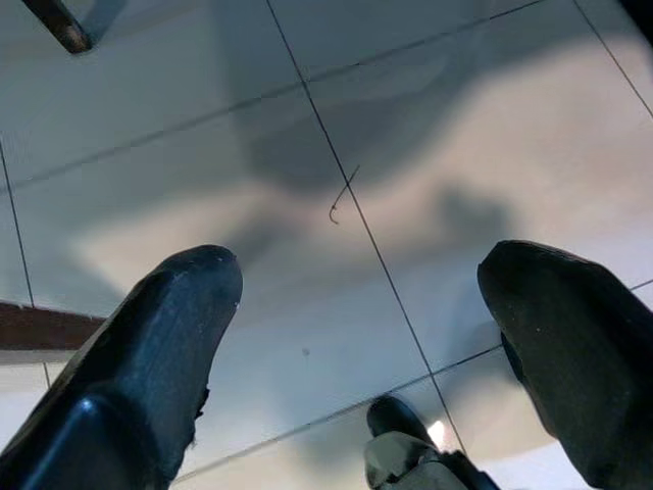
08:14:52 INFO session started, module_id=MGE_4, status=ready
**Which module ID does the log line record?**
MGE_4

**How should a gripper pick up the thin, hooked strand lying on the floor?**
Bring the fingertips right down to the floor and pinch the strand gently near its middle.

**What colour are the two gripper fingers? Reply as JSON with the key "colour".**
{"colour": "black"}

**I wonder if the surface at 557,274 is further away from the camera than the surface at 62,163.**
no

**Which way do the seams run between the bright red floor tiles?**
The tiles are pale, not red.

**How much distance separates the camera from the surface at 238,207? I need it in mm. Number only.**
768

